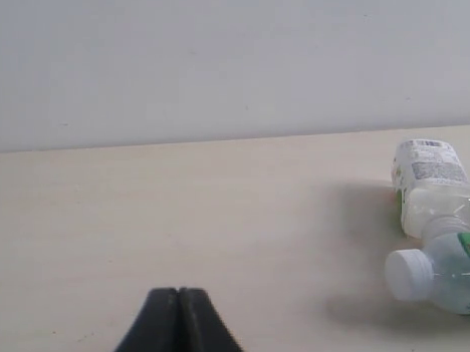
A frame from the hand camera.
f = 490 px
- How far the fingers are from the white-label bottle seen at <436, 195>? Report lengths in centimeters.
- 42.3 centimetres
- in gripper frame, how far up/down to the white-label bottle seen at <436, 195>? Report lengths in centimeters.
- down by 9.3 centimetres
